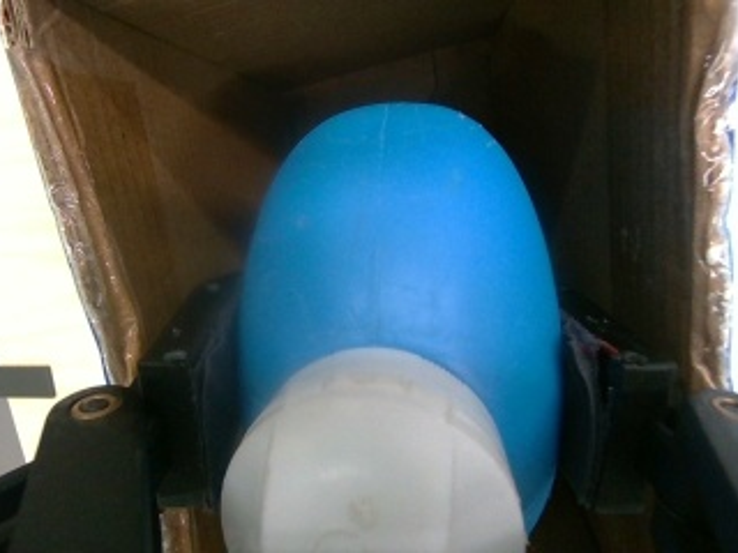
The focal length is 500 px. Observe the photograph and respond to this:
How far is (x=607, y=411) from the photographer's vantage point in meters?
0.071

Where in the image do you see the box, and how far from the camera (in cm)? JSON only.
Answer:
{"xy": [95, 231], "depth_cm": 8.1}

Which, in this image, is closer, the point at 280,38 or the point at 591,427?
the point at 591,427

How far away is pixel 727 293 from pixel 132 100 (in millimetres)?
109

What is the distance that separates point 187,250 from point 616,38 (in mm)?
96

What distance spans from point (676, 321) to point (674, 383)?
0.034ft

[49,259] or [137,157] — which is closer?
[137,157]

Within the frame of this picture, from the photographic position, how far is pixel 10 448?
1.086m

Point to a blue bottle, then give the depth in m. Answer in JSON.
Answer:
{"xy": [397, 266], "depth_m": 0.075}

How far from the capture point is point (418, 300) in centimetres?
7.4

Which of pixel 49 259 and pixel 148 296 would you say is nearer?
pixel 148 296

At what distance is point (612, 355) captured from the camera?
0.233 feet

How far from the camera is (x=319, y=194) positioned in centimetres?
8.3

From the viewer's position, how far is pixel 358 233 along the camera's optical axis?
7.8 cm

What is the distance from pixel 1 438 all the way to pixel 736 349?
4.468ft

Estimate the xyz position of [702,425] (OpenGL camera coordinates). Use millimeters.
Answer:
(39, -18, -62)

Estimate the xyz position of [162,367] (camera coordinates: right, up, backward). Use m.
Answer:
(-0.028, -0.012, -0.065)

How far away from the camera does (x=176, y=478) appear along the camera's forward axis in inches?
2.77

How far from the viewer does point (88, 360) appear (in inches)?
11.60
